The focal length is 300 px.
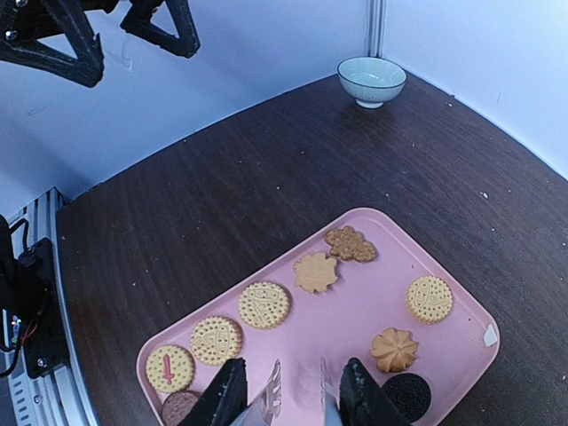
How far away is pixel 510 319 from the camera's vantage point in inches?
9.57

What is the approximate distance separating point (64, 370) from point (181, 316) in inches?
6.50

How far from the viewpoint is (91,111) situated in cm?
38.6

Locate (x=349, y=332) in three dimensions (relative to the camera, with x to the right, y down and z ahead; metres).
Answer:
(0.056, 0.112, 0.258)

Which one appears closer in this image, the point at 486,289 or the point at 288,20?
the point at 486,289

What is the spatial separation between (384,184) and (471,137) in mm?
201

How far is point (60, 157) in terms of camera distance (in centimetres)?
39.6

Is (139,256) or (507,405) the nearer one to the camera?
(507,405)

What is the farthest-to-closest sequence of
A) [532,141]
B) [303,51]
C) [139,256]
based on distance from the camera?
[303,51], [532,141], [139,256]

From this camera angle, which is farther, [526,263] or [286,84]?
[286,84]

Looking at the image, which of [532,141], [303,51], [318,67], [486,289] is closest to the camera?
[486,289]

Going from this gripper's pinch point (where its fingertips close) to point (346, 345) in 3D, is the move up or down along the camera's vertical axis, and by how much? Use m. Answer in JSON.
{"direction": "down", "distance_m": 0.067}

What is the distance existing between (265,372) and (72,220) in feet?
1.158

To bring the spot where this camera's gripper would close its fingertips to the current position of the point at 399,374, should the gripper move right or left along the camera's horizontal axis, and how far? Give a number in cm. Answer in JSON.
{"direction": "right", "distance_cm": 9.5}

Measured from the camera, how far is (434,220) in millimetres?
327

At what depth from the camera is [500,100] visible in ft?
1.404

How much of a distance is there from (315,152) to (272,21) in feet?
0.860

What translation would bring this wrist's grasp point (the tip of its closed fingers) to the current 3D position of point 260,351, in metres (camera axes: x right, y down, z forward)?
(-0.027, 0.074, 0.161)

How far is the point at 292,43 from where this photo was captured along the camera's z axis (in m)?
0.506

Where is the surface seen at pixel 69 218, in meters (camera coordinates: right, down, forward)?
(-0.331, 0.012, 0.373)

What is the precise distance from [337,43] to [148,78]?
1.254 ft

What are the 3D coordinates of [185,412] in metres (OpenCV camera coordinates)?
(-0.087, 0.171, 0.206)

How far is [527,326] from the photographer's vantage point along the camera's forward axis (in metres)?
0.235

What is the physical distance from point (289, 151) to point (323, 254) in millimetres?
176

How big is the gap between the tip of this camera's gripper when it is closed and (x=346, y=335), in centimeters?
18.2

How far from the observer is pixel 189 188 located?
15.24 inches

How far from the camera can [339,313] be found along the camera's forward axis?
270 millimetres
